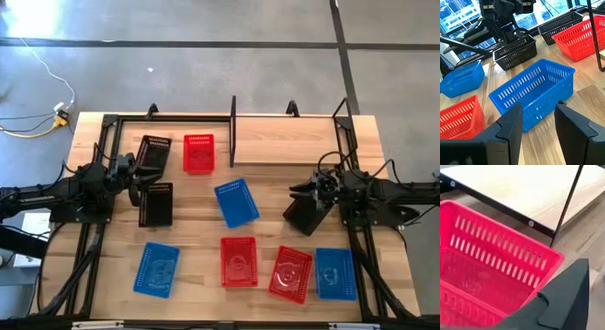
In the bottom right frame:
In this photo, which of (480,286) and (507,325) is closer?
(507,325)

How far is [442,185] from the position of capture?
47.1 centimetres

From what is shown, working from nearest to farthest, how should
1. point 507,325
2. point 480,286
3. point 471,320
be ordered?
1. point 507,325
2. point 471,320
3. point 480,286

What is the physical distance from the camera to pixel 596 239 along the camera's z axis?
486mm

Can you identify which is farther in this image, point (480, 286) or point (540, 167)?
point (540, 167)

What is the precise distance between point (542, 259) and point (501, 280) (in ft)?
0.179

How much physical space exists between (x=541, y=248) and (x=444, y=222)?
11.7cm

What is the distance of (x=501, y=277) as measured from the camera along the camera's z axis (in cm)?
34.9

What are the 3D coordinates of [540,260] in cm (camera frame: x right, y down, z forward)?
(2.1, 1.4, 32.5)

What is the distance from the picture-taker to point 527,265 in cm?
33.4

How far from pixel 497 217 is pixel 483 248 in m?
0.108

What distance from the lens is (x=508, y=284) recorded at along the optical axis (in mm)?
342

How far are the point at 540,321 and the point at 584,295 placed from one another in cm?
2.7

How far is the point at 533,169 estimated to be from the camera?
0.556 m

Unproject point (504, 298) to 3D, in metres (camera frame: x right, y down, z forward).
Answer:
(-0.017, 0.054, 0.325)

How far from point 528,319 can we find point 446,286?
197 millimetres

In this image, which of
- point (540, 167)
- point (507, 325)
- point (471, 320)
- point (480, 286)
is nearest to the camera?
point (507, 325)

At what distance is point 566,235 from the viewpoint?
1.544 ft

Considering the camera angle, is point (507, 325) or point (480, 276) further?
point (480, 276)

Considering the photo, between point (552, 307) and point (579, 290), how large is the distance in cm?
1.2

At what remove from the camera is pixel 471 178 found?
0.447m

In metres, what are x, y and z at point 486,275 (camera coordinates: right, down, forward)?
(-0.038, 0.031, 0.348)

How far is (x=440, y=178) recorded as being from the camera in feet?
1.451
